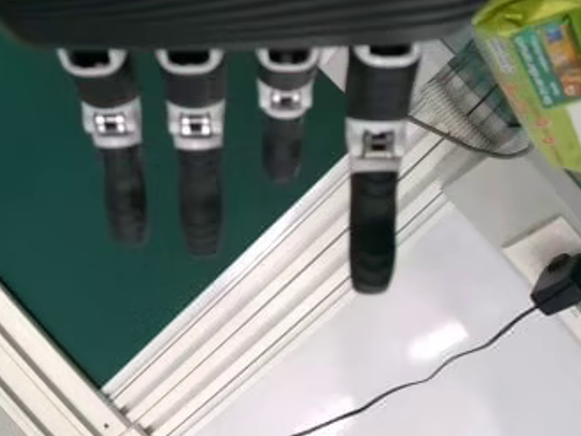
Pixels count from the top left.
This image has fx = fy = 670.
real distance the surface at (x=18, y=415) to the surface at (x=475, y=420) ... 57.0 cm
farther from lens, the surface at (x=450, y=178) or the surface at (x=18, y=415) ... the surface at (x=18, y=415)
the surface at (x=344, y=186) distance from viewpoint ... 71.2 cm
